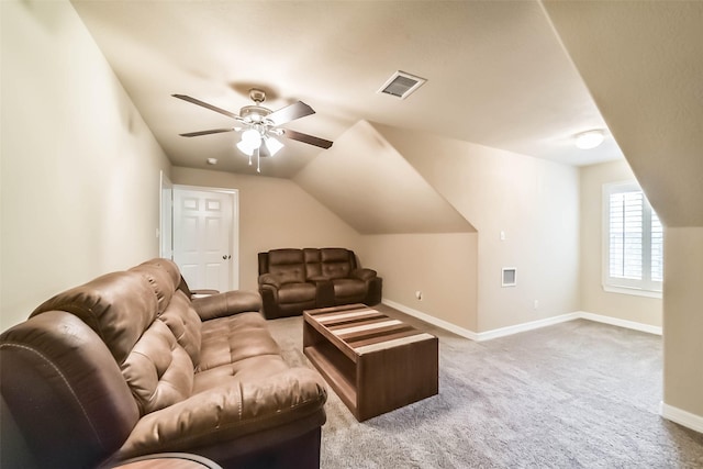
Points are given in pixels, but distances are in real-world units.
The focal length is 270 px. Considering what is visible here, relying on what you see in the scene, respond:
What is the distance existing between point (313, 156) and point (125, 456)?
131 inches

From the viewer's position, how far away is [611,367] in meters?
2.49

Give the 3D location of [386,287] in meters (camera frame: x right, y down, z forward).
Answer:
(0.63, 0.97, 4.87)

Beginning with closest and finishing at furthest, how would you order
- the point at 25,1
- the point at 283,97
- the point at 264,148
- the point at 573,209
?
the point at 25,1 < the point at 283,97 < the point at 264,148 < the point at 573,209

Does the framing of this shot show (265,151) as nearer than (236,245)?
Yes

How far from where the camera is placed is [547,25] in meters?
1.33

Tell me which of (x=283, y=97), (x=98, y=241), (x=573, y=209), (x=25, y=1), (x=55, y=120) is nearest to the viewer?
(x=25, y=1)

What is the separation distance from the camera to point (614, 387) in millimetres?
2170

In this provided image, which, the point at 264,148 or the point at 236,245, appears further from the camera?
the point at 236,245

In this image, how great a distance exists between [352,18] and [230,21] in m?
0.62

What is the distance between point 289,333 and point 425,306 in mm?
1969

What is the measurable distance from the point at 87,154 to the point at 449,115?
101 inches

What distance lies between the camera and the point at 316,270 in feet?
16.0

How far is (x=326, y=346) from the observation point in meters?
2.74

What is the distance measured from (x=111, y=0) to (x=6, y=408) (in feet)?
5.45

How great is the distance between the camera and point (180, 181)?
4.22m

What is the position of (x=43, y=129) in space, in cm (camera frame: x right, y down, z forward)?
(-130, -45, 112)

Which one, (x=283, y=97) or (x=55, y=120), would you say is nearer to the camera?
(x=55, y=120)

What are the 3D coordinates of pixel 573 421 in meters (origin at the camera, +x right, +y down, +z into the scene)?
(1.48, 1.24, 1.76)

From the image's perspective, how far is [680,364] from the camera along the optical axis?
1757mm

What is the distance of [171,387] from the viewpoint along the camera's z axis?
118 centimetres

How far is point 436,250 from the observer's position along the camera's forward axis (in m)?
3.73

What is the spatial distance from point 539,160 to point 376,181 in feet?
7.35
